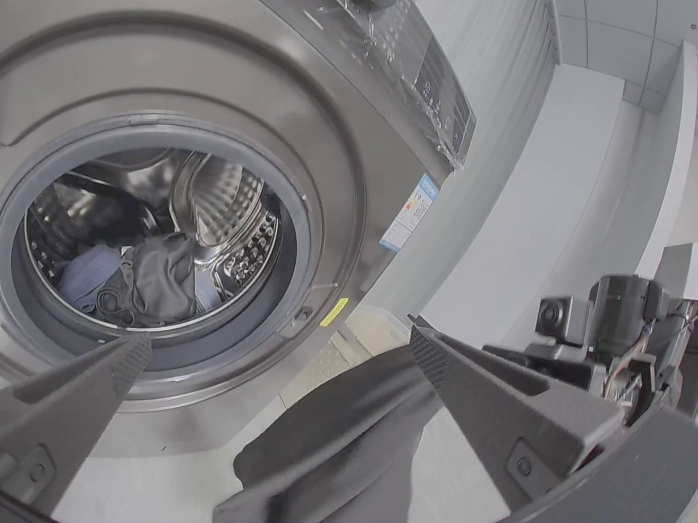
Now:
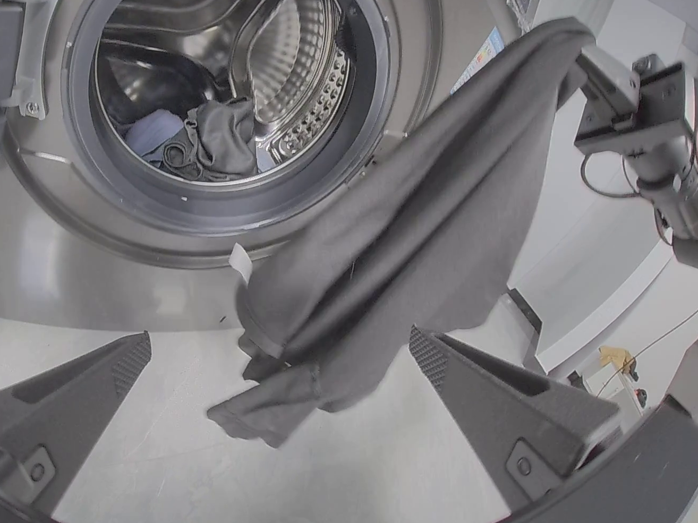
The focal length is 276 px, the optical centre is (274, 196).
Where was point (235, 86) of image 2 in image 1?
[176, 217]
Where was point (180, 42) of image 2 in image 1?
[123, 174]
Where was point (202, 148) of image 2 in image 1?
[136, 292]
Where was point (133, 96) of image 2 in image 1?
[78, 217]
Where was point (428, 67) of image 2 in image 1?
[353, 226]
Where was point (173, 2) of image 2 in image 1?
hidden
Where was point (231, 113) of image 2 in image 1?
[166, 257]
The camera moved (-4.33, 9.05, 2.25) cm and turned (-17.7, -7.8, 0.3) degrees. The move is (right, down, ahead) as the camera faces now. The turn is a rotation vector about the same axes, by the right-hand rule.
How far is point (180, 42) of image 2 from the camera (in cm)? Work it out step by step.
In image 1: (123, 174)
Lens distortion: too large to triangulate
Estimated depth ≈ 43.0 cm
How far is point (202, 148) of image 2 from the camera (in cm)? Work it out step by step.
In image 1: (136, 292)
Lens distortion: too large to triangulate
Estimated depth ≈ 39.7 cm
